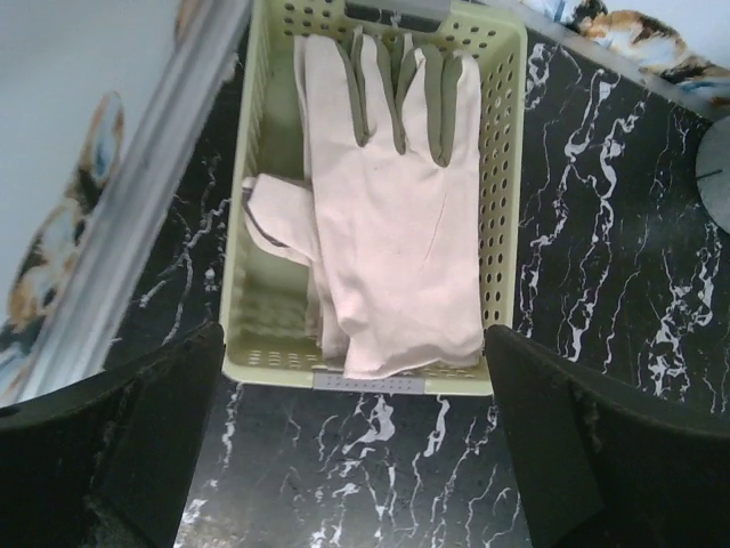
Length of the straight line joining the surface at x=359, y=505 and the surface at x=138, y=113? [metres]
approximately 0.403 metres

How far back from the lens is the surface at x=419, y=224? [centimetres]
approximately 33.9 centimetres

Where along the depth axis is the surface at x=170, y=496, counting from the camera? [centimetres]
approximately 10.9 centimetres

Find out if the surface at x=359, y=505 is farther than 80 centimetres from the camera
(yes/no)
no

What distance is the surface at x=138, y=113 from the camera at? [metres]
approximately 0.407 metres

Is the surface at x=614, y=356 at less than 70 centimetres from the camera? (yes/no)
yes

